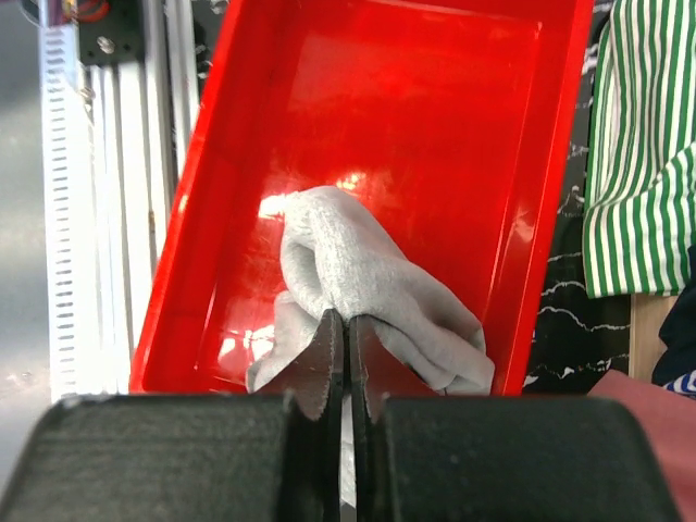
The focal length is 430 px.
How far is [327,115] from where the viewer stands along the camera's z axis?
1.363 feet

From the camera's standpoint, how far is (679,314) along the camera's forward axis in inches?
11.19

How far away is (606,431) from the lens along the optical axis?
0.105ft

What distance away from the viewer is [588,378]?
373 mm

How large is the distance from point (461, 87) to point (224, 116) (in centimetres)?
22.3

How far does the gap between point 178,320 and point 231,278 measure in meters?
0.065

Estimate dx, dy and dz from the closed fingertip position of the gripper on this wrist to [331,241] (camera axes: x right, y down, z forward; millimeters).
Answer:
(-6, -28, 8)

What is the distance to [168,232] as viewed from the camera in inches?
13.43

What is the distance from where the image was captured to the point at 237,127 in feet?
1.275

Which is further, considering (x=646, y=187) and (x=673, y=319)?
(x=646, y=187)

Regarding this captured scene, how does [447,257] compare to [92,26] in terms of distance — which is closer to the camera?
[447,257]

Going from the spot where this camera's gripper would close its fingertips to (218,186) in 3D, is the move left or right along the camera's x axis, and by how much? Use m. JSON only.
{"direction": "left", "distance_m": 0.118}

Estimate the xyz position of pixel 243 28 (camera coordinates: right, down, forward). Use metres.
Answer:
(-0.094, -0.204, 0.364)

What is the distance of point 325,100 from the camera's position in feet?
1.368

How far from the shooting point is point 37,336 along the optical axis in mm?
424

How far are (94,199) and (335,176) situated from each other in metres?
0.252

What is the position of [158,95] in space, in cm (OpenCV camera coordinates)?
(-20.3, -17.8, 44.1)

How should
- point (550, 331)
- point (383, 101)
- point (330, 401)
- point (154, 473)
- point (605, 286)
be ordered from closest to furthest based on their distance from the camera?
point (154, 473)
point (330, 401)
point (605, 286)
point (550, 331)
point (383, 101)

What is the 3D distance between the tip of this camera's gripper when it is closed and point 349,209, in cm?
4.9

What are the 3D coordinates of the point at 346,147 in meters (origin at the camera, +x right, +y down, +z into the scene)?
(-0.006, -0.114, 0.410)

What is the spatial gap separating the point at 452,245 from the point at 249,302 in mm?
198

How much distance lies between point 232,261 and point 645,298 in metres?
0.366

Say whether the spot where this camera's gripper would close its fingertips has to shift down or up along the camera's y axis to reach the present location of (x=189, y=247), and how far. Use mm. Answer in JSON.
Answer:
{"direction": "up", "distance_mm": 35}

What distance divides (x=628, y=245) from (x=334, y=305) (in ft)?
0.976

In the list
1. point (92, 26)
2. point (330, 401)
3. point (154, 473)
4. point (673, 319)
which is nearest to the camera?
point (154, 473)

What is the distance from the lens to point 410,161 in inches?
15.87

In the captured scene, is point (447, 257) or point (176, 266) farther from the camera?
point (447, 257)
